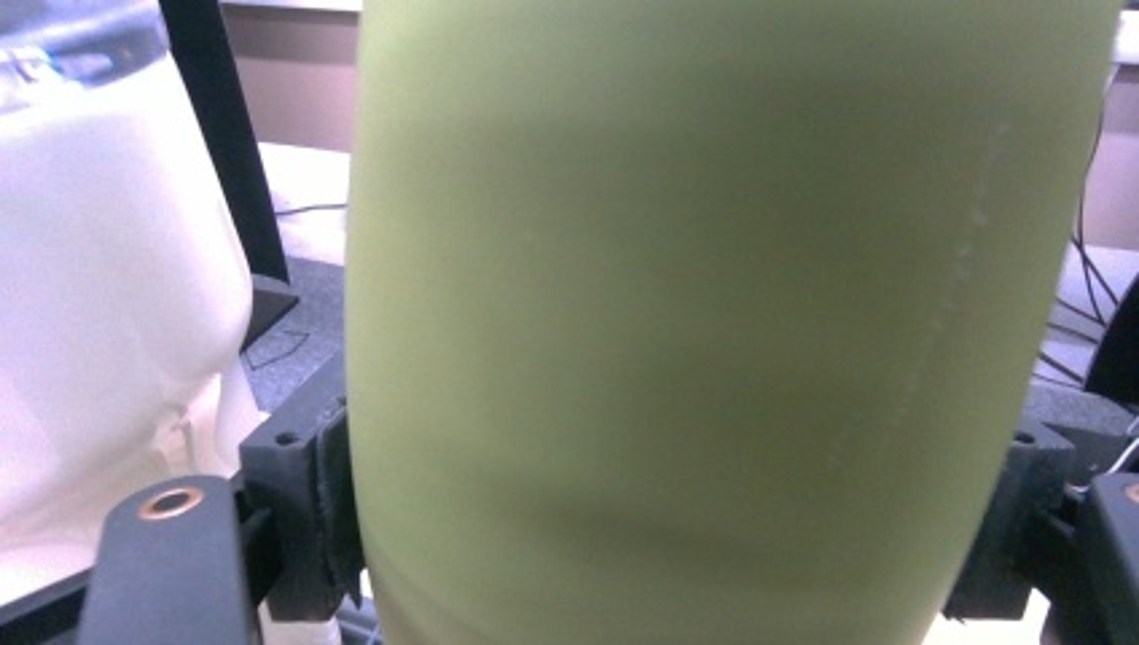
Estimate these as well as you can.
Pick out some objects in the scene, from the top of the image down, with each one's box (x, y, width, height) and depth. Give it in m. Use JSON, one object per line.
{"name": "white plastic bottle", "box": [0, 0, 250, 602], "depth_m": 0.085}
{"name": "black monitor", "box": [1085, 282, 54, 121], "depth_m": 1.070}

